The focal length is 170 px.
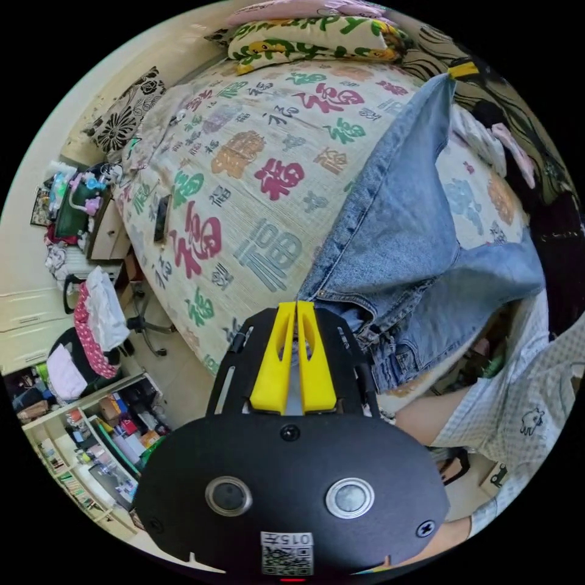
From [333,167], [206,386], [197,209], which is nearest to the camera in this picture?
[333,167]

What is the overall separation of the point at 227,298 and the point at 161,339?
1193 millimetres

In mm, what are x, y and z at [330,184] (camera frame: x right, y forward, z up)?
(88, 363, 281)

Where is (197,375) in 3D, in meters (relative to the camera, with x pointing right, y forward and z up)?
(-0.729, 1.087, -0.579)

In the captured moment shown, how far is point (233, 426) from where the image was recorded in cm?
4.7

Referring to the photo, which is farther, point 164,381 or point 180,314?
point 164,381

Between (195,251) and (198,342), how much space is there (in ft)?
0.930

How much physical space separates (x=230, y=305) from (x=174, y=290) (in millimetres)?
241

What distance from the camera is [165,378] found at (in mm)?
1205

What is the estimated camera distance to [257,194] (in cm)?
40.2

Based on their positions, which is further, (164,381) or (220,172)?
(164,381)

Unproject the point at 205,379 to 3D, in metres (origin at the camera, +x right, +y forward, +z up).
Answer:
(-0.660, 1.075, -0.599)

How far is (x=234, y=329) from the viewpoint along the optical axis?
1.479 ft

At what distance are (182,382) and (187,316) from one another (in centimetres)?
109.4

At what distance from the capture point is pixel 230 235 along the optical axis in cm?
42.7

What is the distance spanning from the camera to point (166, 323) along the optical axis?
105.0 centimetres

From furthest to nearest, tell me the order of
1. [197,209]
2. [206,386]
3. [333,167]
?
[206,386]
[197,209]
[333,167]

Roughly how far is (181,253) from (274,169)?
385 mm

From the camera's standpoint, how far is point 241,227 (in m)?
0.420

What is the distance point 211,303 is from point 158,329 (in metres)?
0.919

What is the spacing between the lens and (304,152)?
1.196 feet

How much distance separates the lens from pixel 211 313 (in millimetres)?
466
